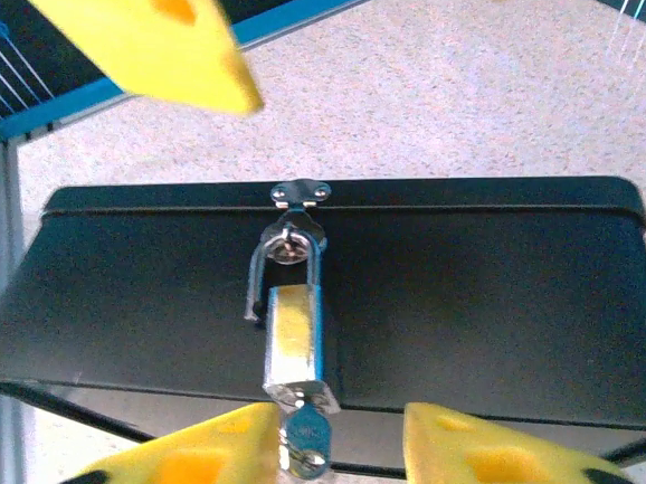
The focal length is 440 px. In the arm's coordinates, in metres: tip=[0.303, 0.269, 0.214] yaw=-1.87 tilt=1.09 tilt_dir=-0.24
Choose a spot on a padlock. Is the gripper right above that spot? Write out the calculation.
Padlock: pixel (292, 345)
Spot straight below the gripper: (355, 456)
Error right in the picture ≈ -0.013 m
Error up in the picture ≈ 0.022 m
Picture right, in the arm's axes = (cos(yaw), sin(yaw)) = (cos(-1.87), sin(-1.87)) = (-0.295, -0.956)
Picture up, in the arm's axes = (-sin(yaw), cos(yaw)) = (0.956, -0.295)
Move = error right · picture right + error up · picture up = -0.013 · (-0.295, -0.956) + 0.022 · (0.956, -0.295) = (0.025, 0.006) m
Target = tip + move = (0.303, 0.269) + (0.025, 0.006) = (0.328, 0.275) m
Distance to move = √(0.025² + 0.006²) = 0.026 m
Lined up (within 0.02 m)? 0.026 ≥ 0.02, so no
